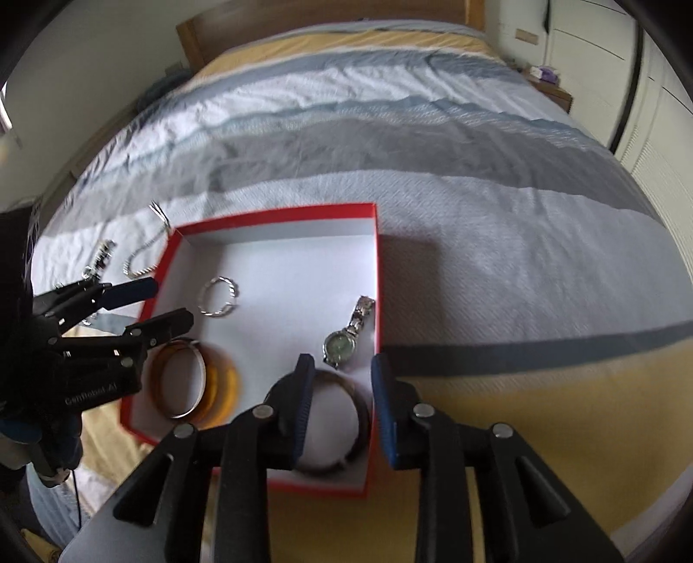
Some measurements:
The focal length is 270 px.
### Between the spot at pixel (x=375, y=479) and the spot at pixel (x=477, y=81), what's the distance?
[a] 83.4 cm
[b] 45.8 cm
a

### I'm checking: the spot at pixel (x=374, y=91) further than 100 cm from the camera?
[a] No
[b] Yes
a

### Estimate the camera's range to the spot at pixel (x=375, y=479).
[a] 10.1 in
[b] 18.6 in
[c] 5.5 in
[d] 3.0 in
c

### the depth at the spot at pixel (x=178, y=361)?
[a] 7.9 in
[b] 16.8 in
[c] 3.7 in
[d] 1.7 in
a

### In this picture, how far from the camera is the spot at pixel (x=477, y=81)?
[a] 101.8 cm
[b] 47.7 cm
b

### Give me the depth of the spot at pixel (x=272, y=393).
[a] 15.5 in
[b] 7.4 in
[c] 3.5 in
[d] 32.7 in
c

